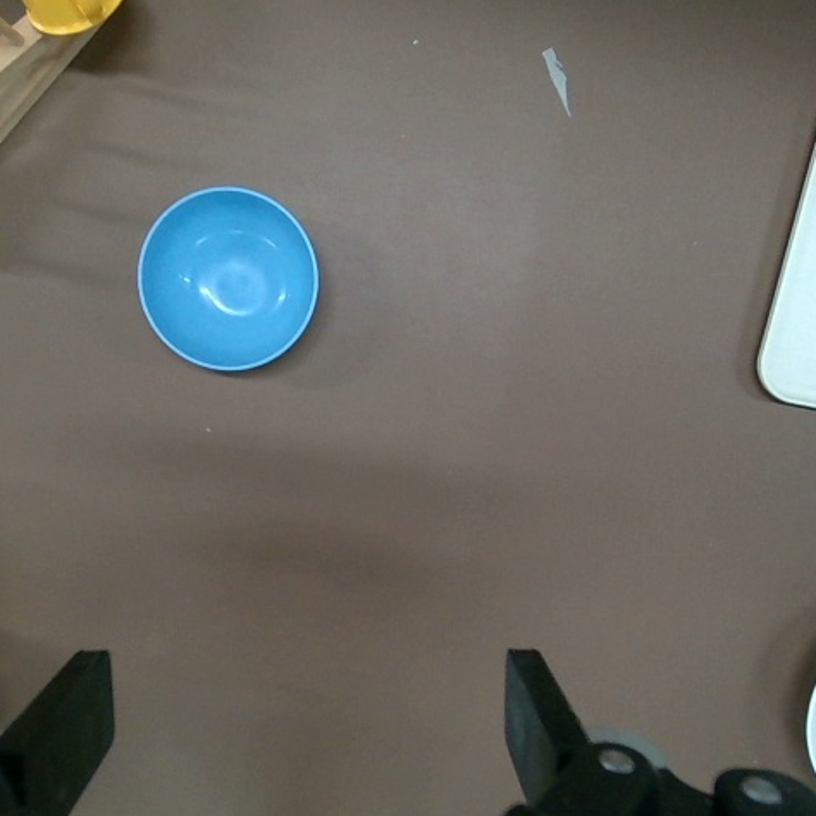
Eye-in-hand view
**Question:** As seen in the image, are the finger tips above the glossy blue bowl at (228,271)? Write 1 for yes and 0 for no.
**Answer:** 0

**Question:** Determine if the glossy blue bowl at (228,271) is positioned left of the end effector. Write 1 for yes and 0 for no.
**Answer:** 1

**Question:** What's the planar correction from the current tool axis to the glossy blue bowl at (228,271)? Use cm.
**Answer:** 9.1 left, 14.2 up

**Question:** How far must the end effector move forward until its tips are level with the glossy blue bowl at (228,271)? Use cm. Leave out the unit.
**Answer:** 38.3

